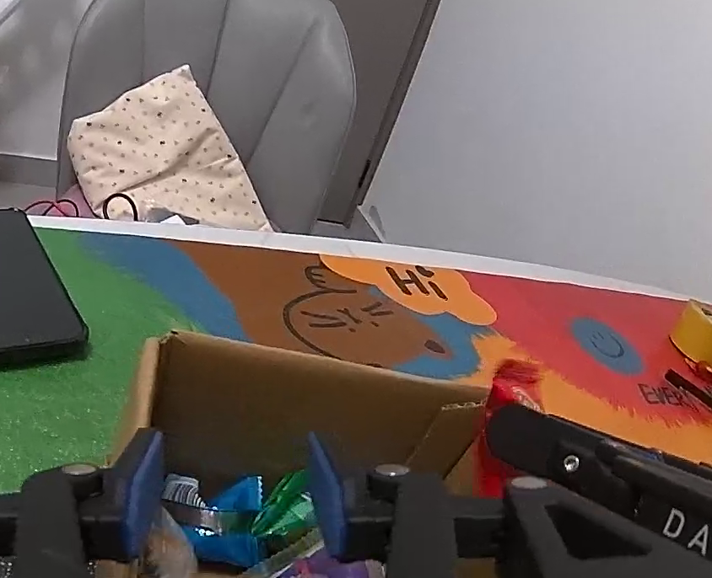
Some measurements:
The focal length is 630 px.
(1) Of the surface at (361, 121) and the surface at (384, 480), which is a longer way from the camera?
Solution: surface at (361, 121)
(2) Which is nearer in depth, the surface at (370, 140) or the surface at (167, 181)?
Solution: surface at (167, 181)
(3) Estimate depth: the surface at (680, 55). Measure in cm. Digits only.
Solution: 116.3
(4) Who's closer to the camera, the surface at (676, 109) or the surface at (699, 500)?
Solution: surface at (699, 500)
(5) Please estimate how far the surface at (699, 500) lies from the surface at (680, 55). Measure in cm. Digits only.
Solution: 134.0
